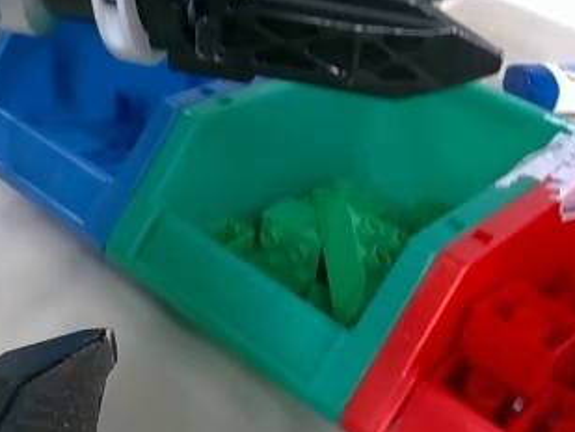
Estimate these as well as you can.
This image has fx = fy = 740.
depth check: the red blocks @ (548, 347) beyond pixel (561, 216)? (yes/no)
Answer: no
the depth at pixel (384, 196)? No need to be exact. Write numbers in words.
Answer: thirty-eight centimetres
How far from the camera would you say pixel (443, 75) is? No need to be exact. Write numbers in words.
Answer: twenty centimetres
